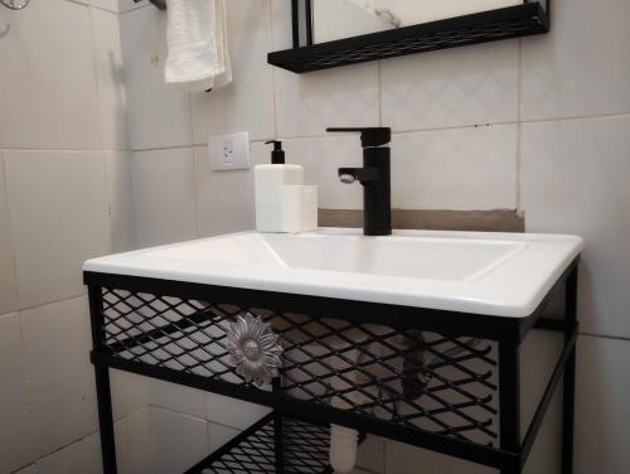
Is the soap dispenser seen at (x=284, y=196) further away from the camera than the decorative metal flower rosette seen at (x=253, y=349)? Yes.
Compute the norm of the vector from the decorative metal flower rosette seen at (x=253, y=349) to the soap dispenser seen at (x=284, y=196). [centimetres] It's about 40.3 cm.
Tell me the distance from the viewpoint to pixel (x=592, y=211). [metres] Roughly 1.091 m.
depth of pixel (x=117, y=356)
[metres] Around 1.041 m.
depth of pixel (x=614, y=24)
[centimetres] Depth: 105.1 cm.
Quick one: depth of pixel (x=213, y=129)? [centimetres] 151.5 cm.
